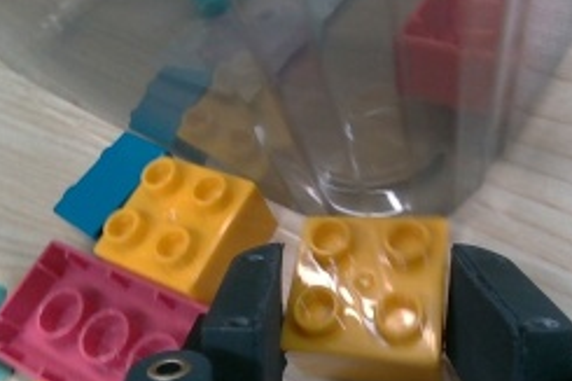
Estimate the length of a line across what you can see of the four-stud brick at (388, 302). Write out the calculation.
True size ≈ 2.5 cm
Edge pixels: (292, 296), (444, 306)
Size in pixels = √((444 − 292)² + (306 − 296)²) = 152 px
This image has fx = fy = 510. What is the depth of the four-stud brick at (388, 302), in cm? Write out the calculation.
Distance from the camera = focal length × true size ÷ size in pixels = 510 × 2.5 ÷ 152 = 8.4 cm
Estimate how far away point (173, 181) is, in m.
0.126
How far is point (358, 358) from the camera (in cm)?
8.2
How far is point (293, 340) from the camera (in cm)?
8.5
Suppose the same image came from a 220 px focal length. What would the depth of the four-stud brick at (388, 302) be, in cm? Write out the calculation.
Distance from the camera = focal length × true size ÷ size in pixels = 220 × 2.5 ÷ 152 = 3.6 cm
